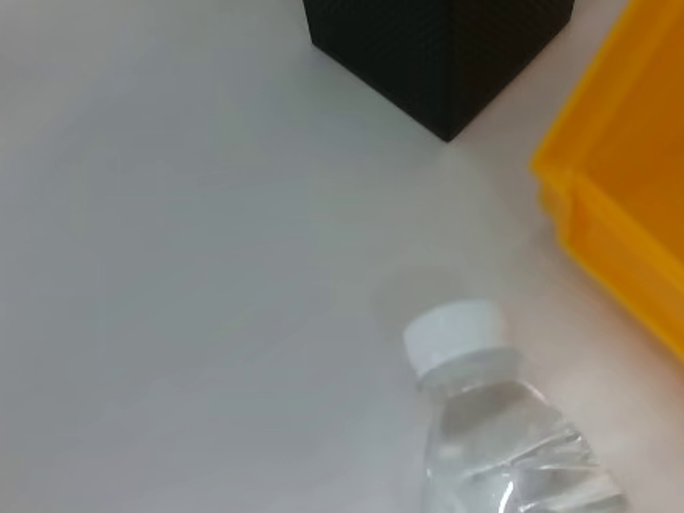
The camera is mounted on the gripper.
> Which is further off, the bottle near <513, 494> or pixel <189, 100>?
Pixel <189, 100>.
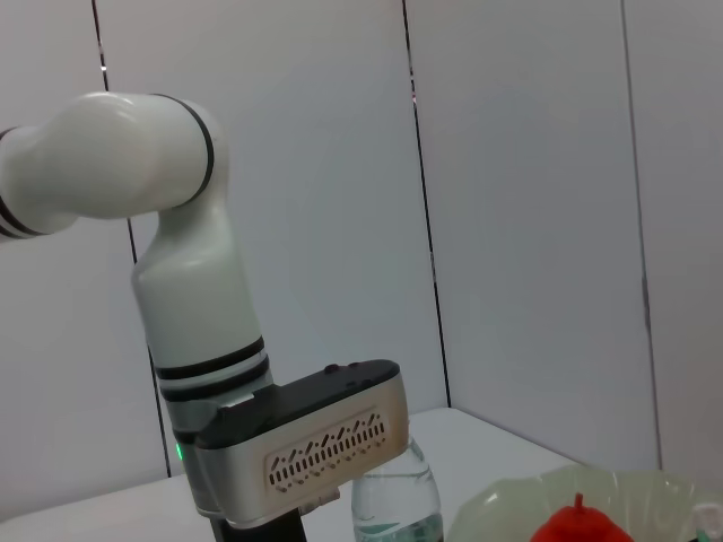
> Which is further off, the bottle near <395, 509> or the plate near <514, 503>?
The plate.
